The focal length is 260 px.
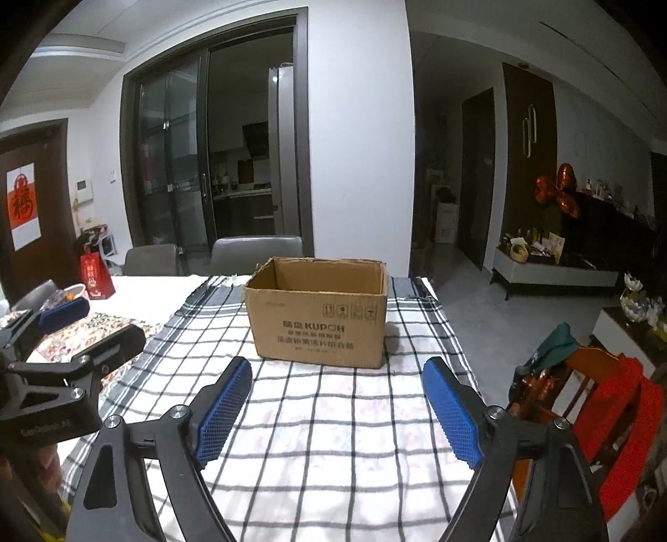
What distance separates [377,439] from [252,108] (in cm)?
396.4

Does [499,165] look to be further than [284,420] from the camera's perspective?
Yes

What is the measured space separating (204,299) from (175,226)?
1.411 meters

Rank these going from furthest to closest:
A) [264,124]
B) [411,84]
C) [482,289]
[264,124], [482,289], [411,84]

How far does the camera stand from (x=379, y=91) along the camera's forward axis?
110.5cm

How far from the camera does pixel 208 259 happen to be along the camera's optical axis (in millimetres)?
1781

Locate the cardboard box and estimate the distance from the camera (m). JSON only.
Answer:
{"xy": [319, 311], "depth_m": 0.399}

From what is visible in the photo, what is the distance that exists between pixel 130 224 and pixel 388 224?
2.008 m

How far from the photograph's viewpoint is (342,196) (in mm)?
1418

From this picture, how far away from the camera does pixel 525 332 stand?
158.9 cm

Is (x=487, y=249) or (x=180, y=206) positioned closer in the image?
(x=180, y=206)

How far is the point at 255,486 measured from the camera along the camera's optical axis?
243 mm

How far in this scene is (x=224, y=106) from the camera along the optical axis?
2827mm

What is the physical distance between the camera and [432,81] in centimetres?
245.1

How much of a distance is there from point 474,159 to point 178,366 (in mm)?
3411

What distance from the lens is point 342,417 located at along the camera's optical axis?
0.351 m

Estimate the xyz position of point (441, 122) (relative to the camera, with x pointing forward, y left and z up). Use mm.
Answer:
(2912, -1487, 2363)

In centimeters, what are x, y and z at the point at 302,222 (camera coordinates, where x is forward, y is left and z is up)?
(151.2, 21.3, 38.9)
